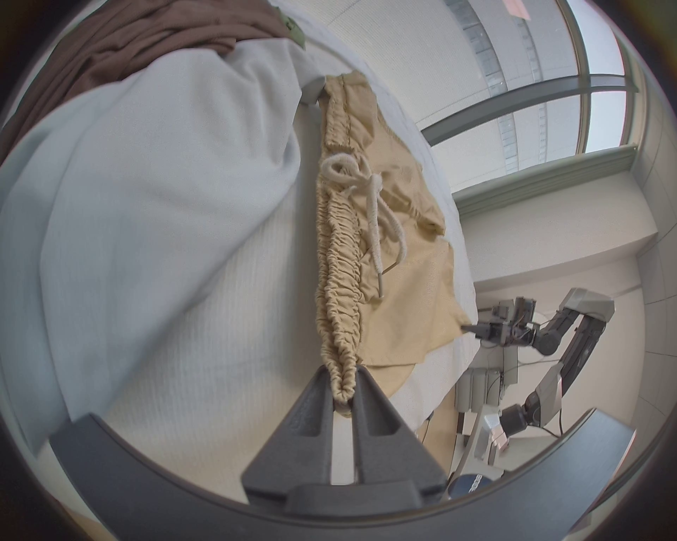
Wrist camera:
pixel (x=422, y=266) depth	26 centimeters
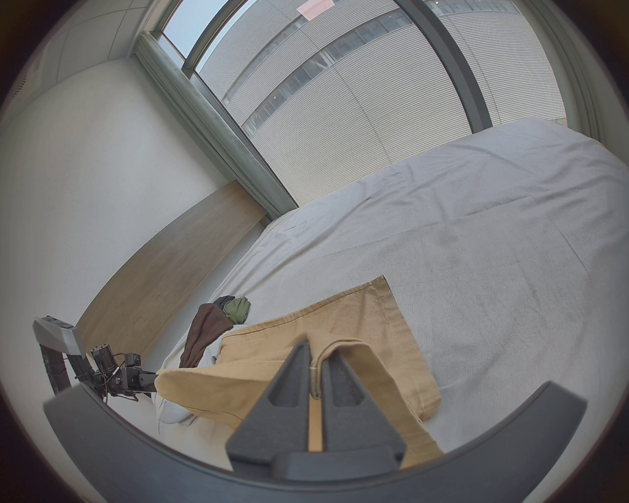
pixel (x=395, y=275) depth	30 centimeters
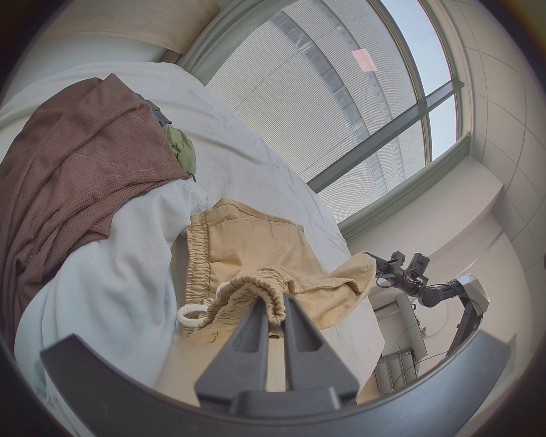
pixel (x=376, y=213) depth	171 centimeters
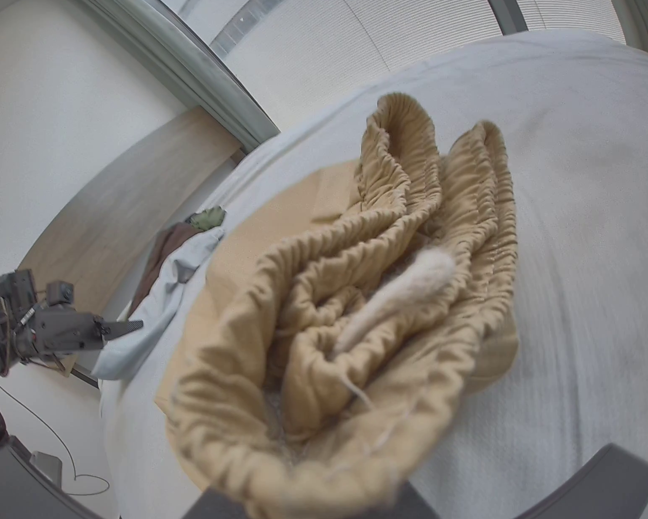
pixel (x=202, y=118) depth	109 centimeters
